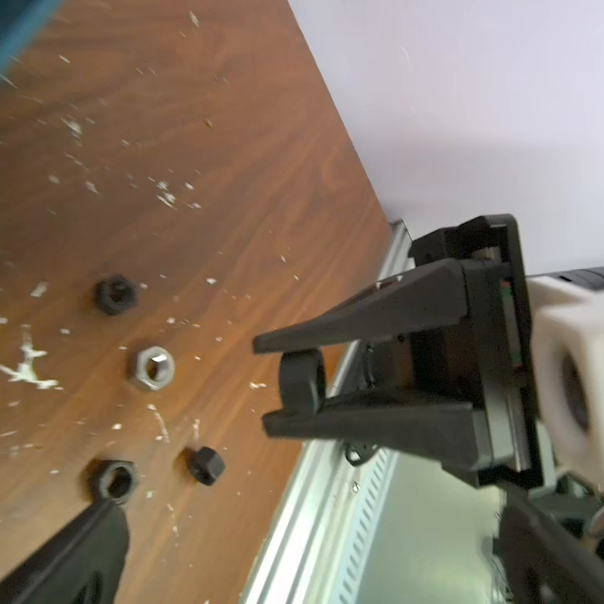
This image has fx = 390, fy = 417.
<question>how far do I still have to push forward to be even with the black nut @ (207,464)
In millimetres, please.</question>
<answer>~113 millimeters</answer>
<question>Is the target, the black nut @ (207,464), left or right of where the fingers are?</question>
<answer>Left</answer>
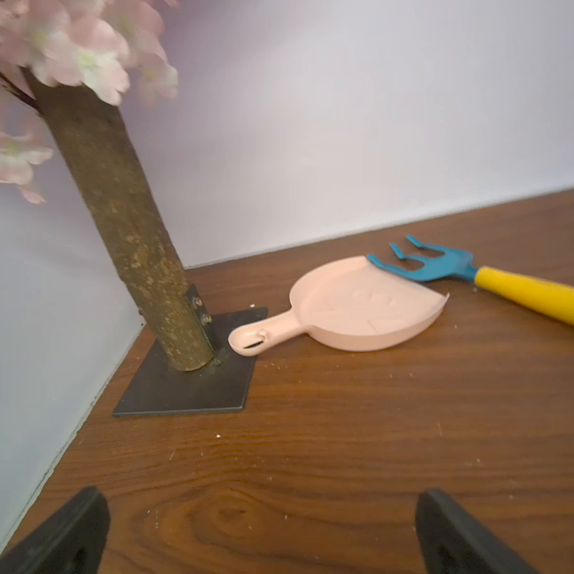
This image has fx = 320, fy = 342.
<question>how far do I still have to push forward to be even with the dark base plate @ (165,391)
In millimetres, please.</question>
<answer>~200 millimeters</answer>
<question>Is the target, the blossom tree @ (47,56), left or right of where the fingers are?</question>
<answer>Left</answer>
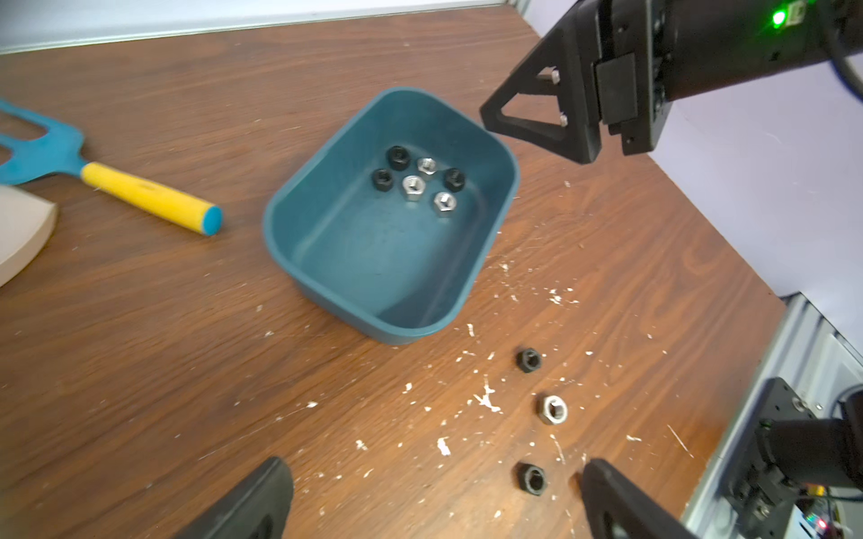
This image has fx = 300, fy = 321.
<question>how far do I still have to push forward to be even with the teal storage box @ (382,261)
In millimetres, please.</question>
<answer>~225 millimeters</answer>
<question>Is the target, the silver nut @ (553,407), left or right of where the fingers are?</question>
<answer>Right</answer>
